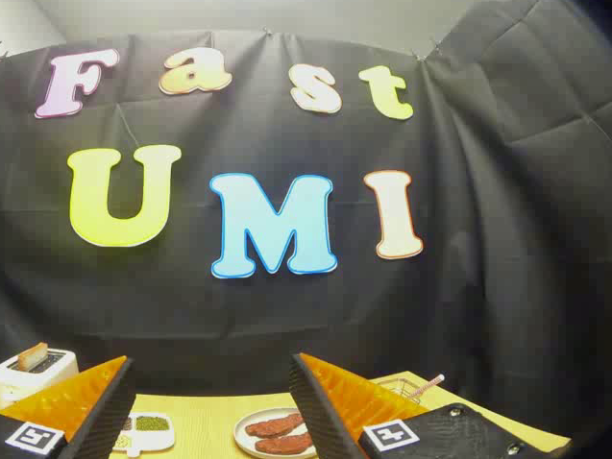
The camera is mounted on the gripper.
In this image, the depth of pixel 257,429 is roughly 50 centimeters.
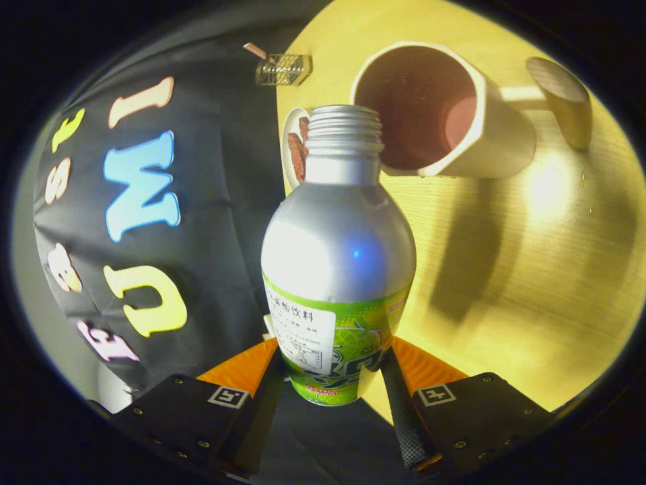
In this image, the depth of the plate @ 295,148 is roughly 44 centimeters.
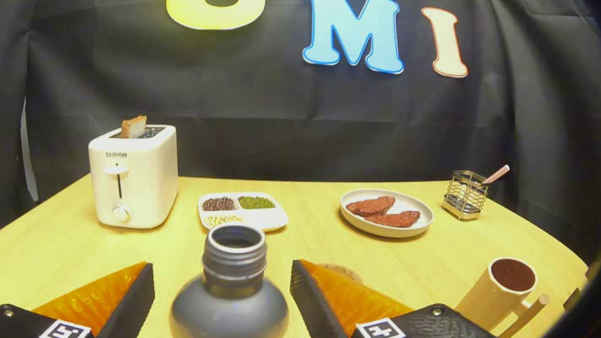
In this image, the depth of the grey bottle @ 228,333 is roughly 10 centimeters.
